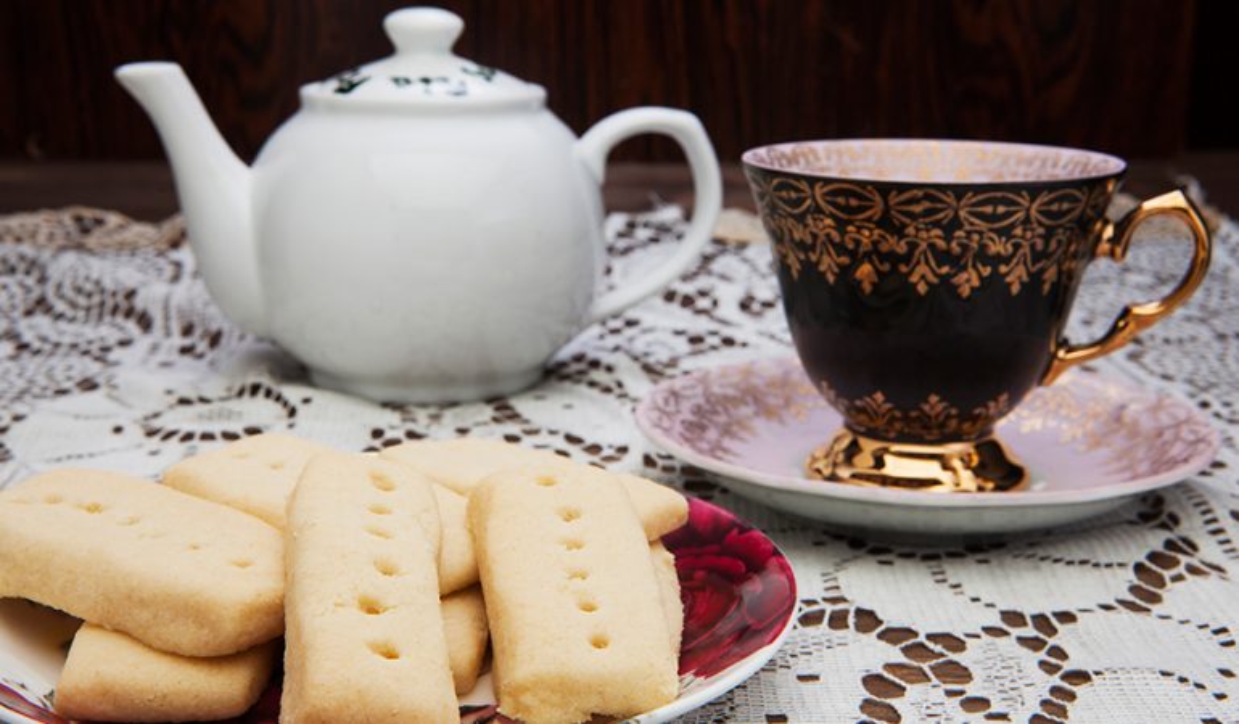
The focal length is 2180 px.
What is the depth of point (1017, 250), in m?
0.502
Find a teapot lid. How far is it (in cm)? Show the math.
Location: (423, 73)
Edge pixels: (301, 89), (539, 86)
Span in the image = sqrt((539 - 301)**2 + (89 - 86)**2) = 238 px
Real span ~ 6.9 cm
Distance = focal length * real span / span in the image = 2180 * 6.9 / 238 = 63.2 cm
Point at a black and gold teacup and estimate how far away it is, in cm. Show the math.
Location: (943, 288)
Edge pixels: (802, 356), (1178, 192)
Span in the image = sqrt((1178 - 802)**2 + (356 - 192)**2) = 410 px
Real span ~ 9.7 cm
Distance = focal length * real span / span in the image = 2180 * 9.7 / 410 = 51.6 cm
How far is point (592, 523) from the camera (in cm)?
44.1
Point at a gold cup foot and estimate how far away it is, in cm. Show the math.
Location: (917, 464)
Edge pixels: (808, 459), (1027, 472)
Span in the image = sqrt((1027 - 808)**2 + (472 - 459)**2) = 219 px
Real span ~ 5.4 cm
Distance = focal length * real span / span in the image = 2180 * 5.4 / 219 = 53.8 cm
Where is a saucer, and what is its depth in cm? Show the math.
Location: (1043, 430)
Edge pixels: (638, 425), (1212, 459)
Span in the image = sqrt((1212 - 638)**2 + (459 - 425)**2) = 575 px
Real span ~ 14.7 cm
Distance = focal length * real span / span in the image = 2180 * 14.7 / 575 = 55.7 cm
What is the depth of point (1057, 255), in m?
0.508
